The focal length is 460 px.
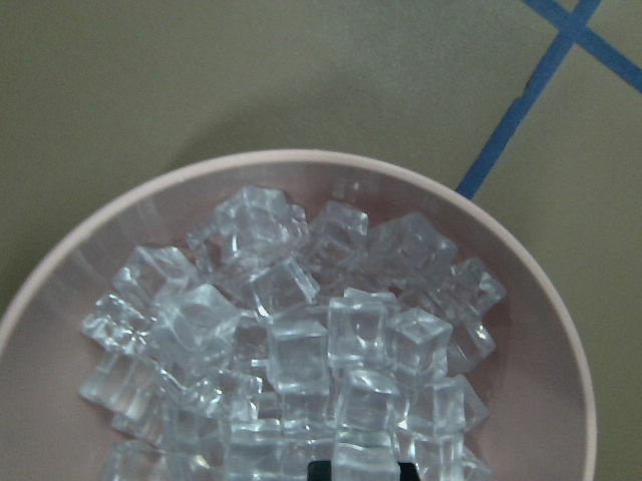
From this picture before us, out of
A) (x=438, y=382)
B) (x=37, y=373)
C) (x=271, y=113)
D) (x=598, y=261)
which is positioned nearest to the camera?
(x=37, y=373)

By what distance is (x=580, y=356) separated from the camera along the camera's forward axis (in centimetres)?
15.1

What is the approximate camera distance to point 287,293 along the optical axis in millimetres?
184

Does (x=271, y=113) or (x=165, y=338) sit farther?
(x=271, y=113)

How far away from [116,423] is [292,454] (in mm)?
77

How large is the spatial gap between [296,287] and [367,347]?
1.45 inches

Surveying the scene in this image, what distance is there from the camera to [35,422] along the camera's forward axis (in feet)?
0.542

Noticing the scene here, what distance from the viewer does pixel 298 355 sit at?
0.589 ft

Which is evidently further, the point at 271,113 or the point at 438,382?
the point at 271,113

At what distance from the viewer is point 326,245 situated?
0.614ft

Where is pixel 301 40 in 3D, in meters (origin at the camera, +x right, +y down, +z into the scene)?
(-0.010, -0.098, 0.229)

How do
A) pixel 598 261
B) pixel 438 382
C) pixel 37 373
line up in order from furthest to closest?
1. pixel 598 261
2. pixel 438 382
3. pixel 37 373

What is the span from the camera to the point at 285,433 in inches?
7.32

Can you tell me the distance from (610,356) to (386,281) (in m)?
0.161

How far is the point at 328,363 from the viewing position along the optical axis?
0.183m

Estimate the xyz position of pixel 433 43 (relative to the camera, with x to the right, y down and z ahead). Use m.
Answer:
(0.056, -0.099, 0.235)

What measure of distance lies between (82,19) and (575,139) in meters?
0.255

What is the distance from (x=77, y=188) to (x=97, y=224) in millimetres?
110

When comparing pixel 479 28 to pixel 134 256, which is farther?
pixel 479 28

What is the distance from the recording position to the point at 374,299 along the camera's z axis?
0.188m

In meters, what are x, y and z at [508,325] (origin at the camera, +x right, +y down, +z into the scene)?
(0.074, 0.034, 0.184)

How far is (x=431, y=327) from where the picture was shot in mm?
183

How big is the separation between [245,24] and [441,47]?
3.89 inches
